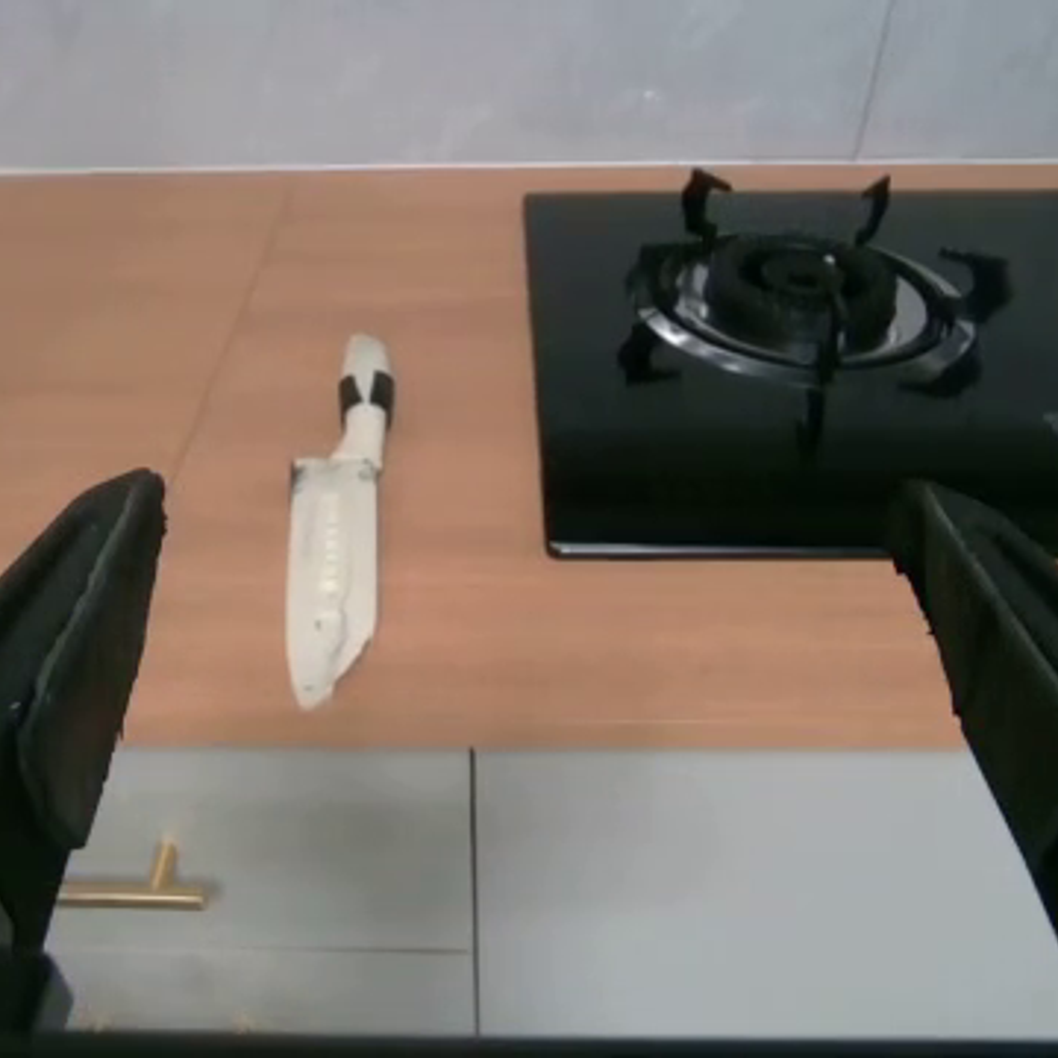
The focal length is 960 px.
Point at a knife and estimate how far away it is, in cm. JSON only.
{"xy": [333, 545], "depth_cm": 42.3}
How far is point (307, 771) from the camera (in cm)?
45.1
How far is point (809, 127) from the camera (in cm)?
82.5
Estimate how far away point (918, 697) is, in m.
0.377
